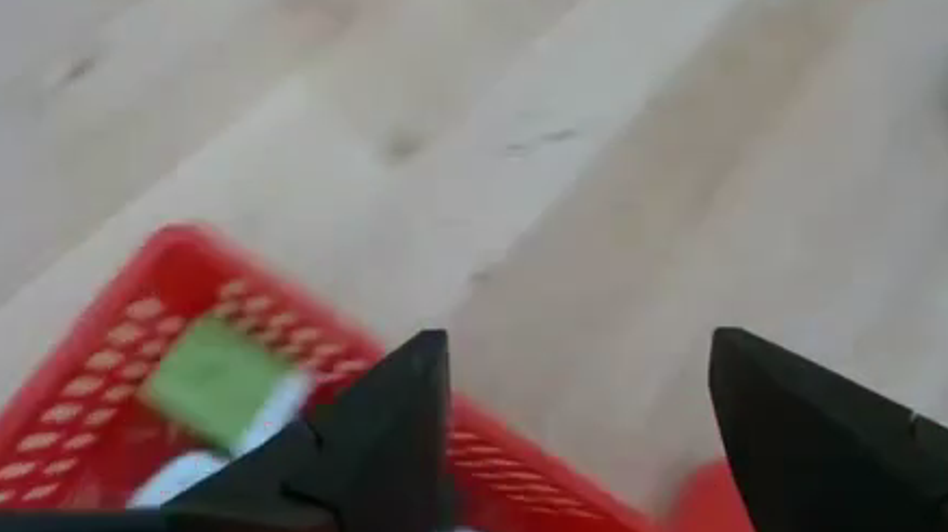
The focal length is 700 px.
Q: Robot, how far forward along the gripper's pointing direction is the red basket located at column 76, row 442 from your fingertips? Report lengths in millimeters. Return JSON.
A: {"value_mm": 46}
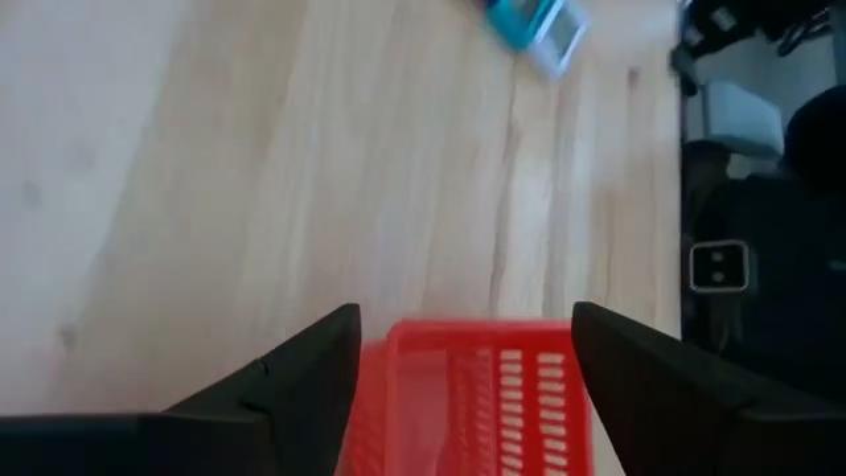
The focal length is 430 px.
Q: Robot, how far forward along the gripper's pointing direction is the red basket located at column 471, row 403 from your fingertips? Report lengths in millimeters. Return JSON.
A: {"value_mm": 89}
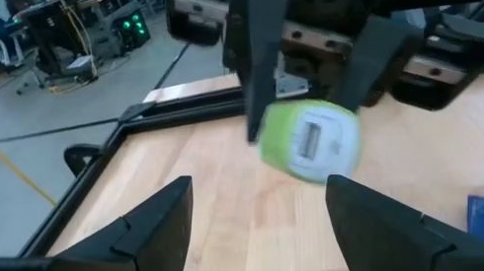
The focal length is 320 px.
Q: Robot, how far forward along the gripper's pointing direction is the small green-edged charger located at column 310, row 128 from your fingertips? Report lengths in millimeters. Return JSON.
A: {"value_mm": 10}
